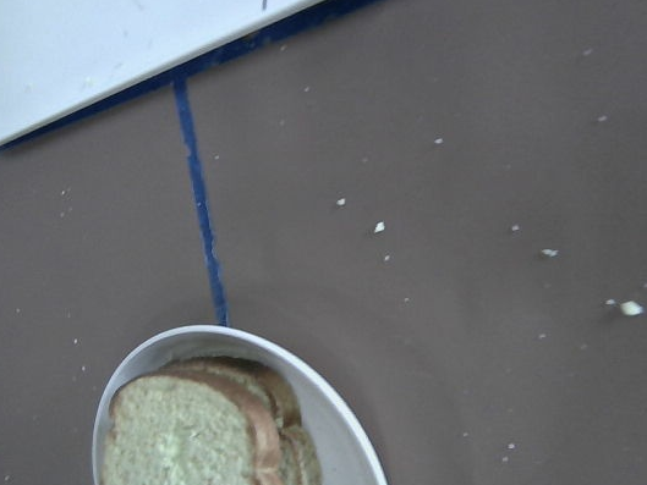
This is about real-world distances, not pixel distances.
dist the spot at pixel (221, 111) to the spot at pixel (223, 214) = 57 millimetres
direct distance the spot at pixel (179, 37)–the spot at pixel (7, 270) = 225 millimetres
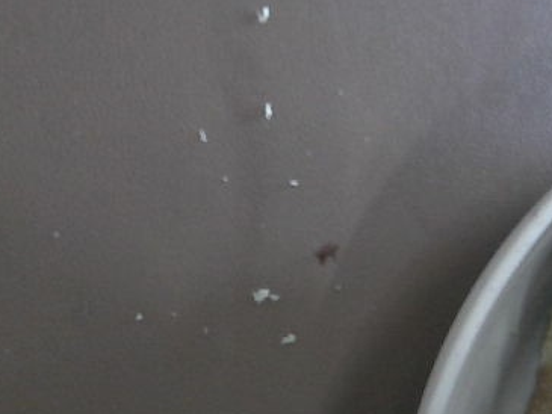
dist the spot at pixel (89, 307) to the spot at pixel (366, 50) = 77 millimetres
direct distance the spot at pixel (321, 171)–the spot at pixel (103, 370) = 59 millimetres
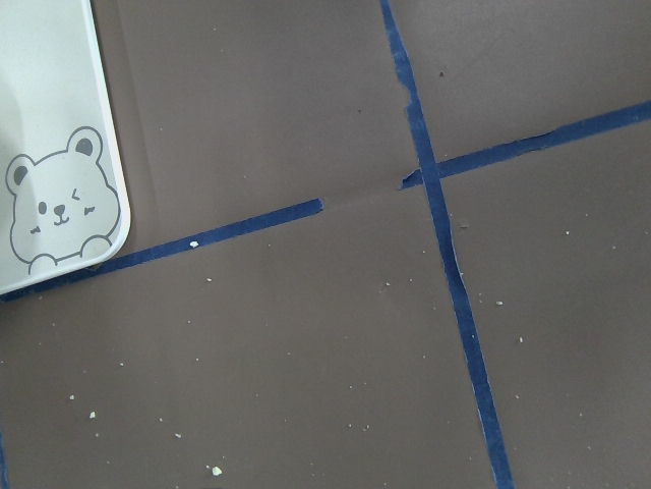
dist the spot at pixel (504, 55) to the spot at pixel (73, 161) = 328 millimetres
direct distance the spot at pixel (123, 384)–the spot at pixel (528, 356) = 287 millimetres
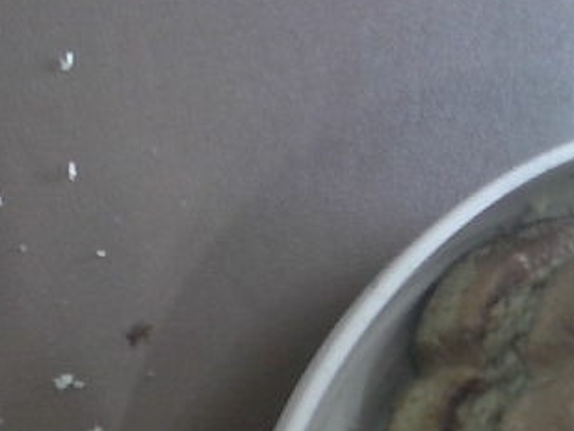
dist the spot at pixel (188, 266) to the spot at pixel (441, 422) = 56 millimetres
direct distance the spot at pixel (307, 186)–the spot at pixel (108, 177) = 41 millimetres
